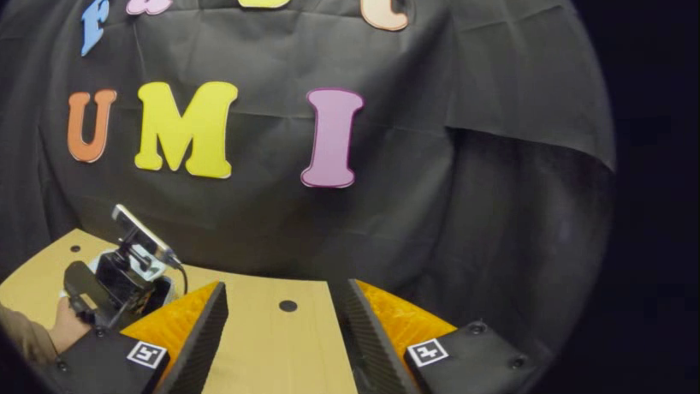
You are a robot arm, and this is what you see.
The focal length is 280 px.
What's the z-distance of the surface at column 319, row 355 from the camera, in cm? The range from the camera to the surface at column 319, row 355 is 62.2 cm.
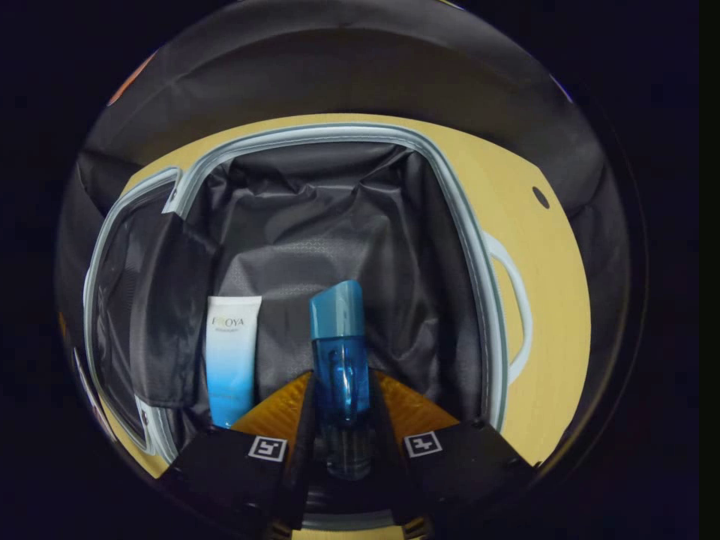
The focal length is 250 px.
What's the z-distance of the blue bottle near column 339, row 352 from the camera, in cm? The range from the camera to the blue bottle near column 339, row 352 is 11.8 cm.
